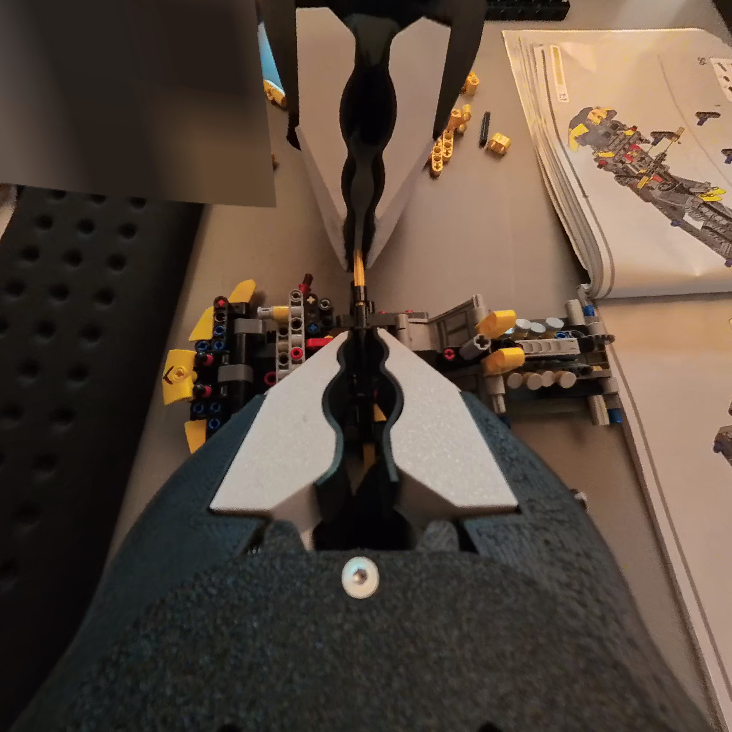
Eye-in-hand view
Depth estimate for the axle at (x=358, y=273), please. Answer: Roughly 15 cm
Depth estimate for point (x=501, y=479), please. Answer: Roughly 7 cm
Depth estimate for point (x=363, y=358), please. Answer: Roughly 14 cm
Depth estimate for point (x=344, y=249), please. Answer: Roughly 15 cm
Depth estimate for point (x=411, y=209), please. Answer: Roughly 22 cm
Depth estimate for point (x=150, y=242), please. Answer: Roughly 18 cm
